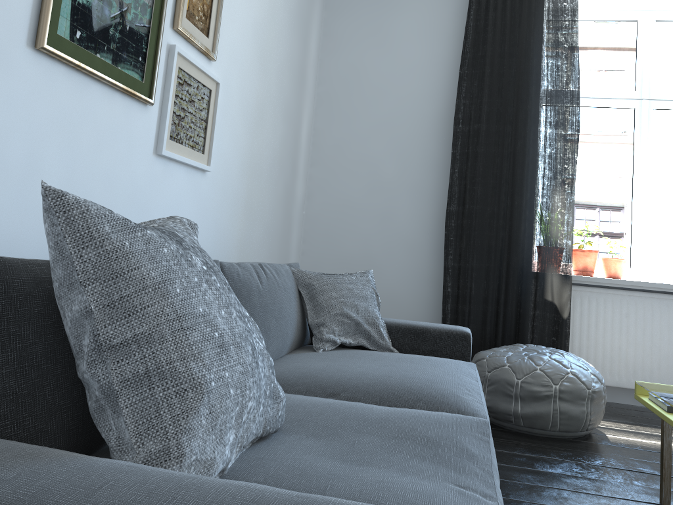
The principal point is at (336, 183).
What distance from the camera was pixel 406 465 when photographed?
113 centimetres

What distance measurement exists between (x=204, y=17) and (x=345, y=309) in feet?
4.40

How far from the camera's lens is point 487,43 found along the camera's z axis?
383cm

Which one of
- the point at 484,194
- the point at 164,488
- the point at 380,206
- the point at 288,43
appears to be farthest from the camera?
the point at 380,206

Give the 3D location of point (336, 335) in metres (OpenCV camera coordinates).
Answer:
(0.00, 0.63, 2.39)

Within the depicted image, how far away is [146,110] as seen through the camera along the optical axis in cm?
198

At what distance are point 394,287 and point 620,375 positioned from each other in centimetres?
148

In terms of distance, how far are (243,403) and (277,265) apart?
1.38 metres

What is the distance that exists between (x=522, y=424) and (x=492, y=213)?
4.42 feet

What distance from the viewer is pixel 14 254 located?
1426 millimetres

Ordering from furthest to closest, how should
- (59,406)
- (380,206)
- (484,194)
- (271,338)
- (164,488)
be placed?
(380,206)
(484,194)
(271,338)
(59,406)
(164,488)

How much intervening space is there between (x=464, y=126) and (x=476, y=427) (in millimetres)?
2586

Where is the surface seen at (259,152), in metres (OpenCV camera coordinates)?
(-0.41, -0.17, 3.12)

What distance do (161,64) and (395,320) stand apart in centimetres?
153

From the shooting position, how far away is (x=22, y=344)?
3.02 ft

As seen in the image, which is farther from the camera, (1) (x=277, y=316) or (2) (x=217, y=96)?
(2) (x=217, y=96)

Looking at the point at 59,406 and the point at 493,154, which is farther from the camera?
the point at 493,154

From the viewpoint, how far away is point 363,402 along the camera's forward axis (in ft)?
5.49

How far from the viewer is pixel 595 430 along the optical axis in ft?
9.66

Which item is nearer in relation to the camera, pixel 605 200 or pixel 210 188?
pixel 210 188

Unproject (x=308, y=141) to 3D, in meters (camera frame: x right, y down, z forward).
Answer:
(-0.20, -0.30, 4.09)

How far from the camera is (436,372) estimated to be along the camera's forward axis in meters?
2.02

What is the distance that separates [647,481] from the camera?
226cm
